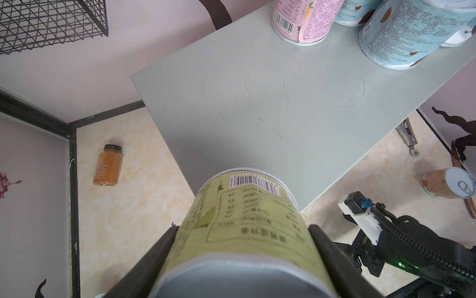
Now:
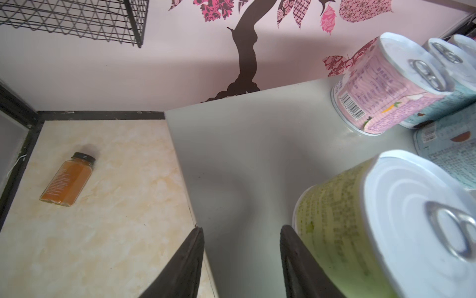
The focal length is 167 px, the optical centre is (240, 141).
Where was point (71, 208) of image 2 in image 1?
[117, 186]
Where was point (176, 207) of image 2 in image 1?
hidden
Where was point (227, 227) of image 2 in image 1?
[184, 137]
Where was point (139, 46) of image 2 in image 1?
[106, 35]
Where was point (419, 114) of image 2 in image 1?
[356, 8]
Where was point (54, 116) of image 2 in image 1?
[81, 123]
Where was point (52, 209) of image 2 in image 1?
[105, 190]
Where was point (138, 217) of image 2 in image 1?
[166, 182]
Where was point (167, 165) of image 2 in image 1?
hidden
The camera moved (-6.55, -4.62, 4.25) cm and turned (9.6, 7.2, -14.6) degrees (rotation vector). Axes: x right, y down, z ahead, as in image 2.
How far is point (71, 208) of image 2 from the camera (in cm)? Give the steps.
Match in image 1: (117, 186)
Lens distortion: small
Corrected for the turn = (117, 186) rotated by (-9.6, -7.2, 14.6) degrees = (61, 183)
Disparity in y = 183 - 208 = -25 px
Pixels from centre = 183 - 141 = 42 px
Depth = (focal length * move down - pixels from centre * move ahead) / disparity = (167 * (-4.62) - 42 * 4.25) / (-25) = (-771.54 - 178.5) / (-25) = -950.04 / (-25) = 38.0 cm
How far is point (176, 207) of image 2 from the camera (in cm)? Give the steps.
Match in image 1: hidden, so can't triangulate
Depth by eye ≈ 42.1 cm
